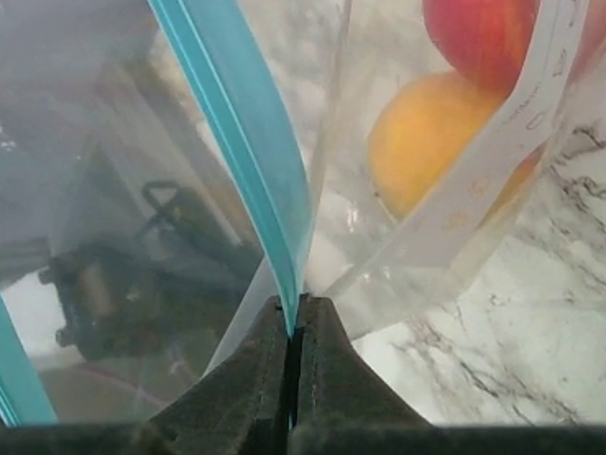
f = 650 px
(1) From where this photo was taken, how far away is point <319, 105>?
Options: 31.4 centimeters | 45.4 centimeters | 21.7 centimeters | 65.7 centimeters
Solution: 45.4 centimeters
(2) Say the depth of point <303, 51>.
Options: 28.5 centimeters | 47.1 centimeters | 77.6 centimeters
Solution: 47.1 centimeters
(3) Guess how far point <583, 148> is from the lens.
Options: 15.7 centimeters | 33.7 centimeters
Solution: 33.7 centimeters
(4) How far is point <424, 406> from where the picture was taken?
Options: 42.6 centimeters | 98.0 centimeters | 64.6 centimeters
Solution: 42.6 centimeters
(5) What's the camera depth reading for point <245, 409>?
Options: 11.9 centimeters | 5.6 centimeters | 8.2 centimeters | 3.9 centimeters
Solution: 8.2 centimeters
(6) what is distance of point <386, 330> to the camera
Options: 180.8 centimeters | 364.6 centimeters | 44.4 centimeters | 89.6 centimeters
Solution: 44.4 centimeters
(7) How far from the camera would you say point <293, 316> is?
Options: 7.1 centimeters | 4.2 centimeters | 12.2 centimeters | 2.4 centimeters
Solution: 12.2 centimeters
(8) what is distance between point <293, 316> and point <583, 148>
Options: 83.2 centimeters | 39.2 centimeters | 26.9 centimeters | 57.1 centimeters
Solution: 26.9 centimeters
